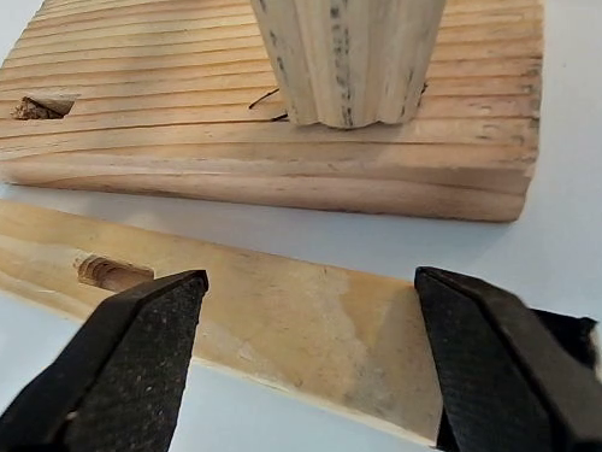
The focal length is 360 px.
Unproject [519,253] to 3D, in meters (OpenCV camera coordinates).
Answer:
(0.067, 0.009, 0.112)

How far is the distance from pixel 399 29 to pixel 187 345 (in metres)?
0.087

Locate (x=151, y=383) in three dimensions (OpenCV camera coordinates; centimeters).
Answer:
(-2.9, 3.0, 6.8)

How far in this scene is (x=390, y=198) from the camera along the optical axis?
118 mm

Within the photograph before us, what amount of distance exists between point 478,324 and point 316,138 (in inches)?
2.82

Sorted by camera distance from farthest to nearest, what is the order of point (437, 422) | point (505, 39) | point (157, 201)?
point (157, 201)
point (505, 39)
point (437, 422)

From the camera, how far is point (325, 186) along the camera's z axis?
121 millimetres

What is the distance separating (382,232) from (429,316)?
0.045m

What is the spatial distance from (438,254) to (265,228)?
2.49 inches

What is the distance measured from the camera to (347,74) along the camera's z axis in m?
0.094

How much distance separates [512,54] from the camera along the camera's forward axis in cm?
10.6

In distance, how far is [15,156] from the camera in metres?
0.161

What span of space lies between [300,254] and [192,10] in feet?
0.390

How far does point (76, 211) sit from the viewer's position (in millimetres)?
173

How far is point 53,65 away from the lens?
181 millimetres

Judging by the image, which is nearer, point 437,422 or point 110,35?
point 437,422

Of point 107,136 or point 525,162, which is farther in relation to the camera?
point 107,136

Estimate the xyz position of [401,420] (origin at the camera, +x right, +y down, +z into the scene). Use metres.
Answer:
(0.023, 0.045, 0.081)

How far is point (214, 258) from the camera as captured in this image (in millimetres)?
112

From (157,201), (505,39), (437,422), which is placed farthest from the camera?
(157,201)

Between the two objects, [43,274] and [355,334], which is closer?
[355,334]

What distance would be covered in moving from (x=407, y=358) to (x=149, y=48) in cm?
16.0

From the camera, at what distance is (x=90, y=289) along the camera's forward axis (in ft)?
0.413
